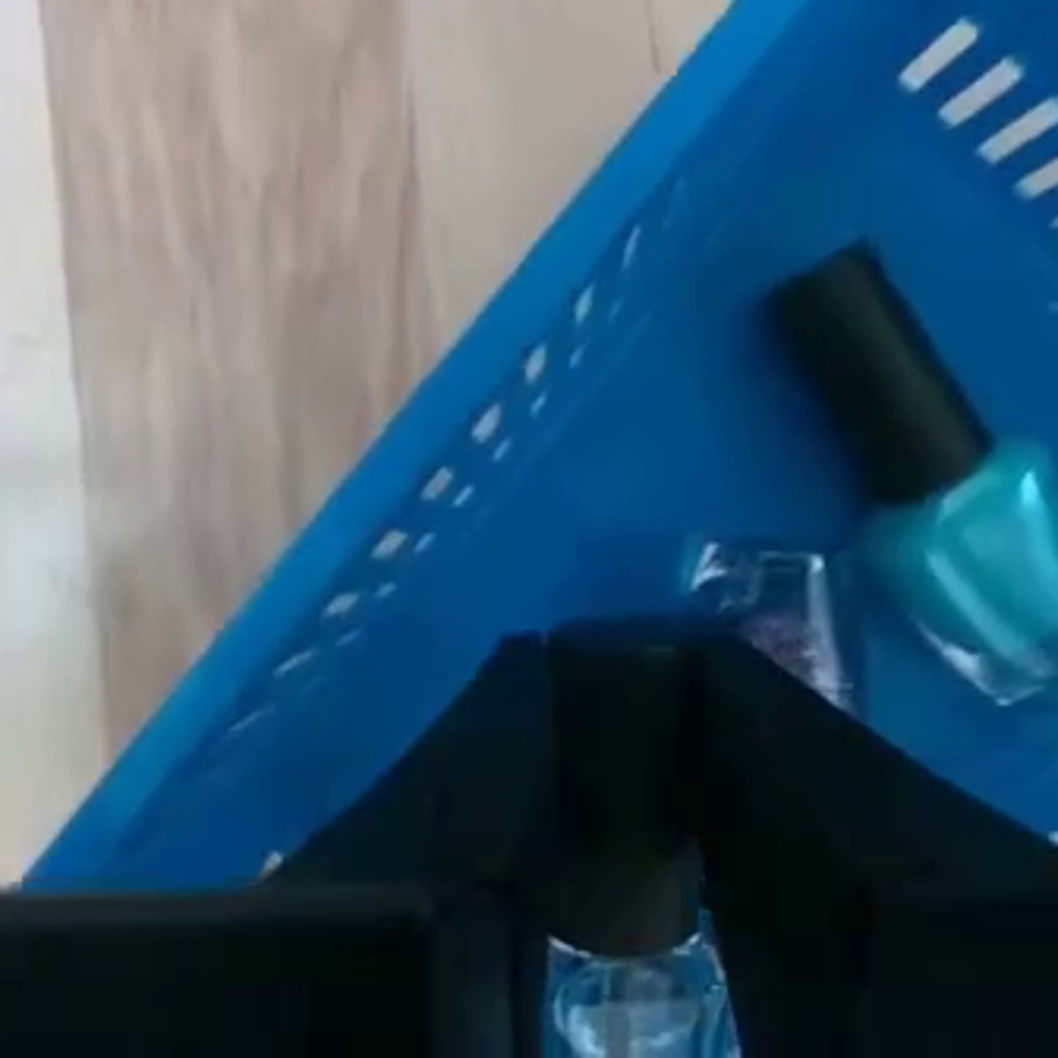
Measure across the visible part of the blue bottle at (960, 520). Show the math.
True size ≈ 6.5 cm
Edges: (859, 250), (1026, 695)
Size in pixels = √((1026 - 859)² + (695 - 250)²) = 475 px
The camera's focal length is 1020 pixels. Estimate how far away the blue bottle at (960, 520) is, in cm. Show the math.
Depth = focal length · true size / size in pixels = 1020 · 6.5 / 475 = 14.0 cm
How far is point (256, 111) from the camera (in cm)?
13.8
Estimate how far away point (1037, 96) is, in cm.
12.8
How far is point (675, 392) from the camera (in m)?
0.140
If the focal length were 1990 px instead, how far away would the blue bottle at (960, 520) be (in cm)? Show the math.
Depth = focal length · true size / size in pixels = 1990 · 6.5 / 475 = 27.2 cm
